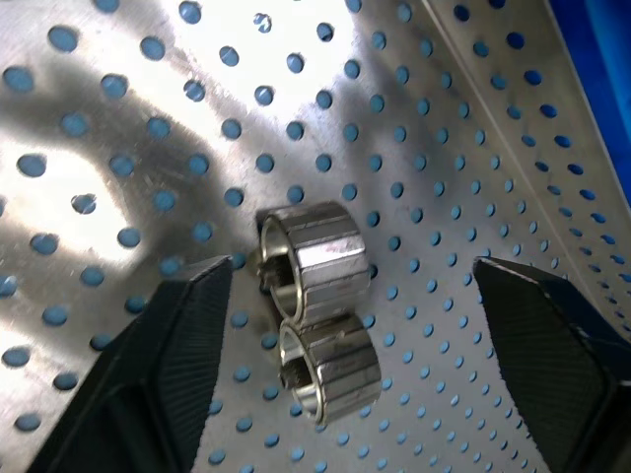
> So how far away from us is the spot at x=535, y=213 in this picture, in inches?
The depth is 7.4 inches.
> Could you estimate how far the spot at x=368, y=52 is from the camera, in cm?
13.4 centimeters from the camera.
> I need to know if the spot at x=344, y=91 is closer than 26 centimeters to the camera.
yes
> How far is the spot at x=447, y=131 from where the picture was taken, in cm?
The depth is 15.8 centimeters.
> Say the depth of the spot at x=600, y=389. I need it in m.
Maybe 0.061 meters.
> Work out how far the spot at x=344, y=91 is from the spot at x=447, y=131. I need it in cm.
It comes to 5.1 centimeters.
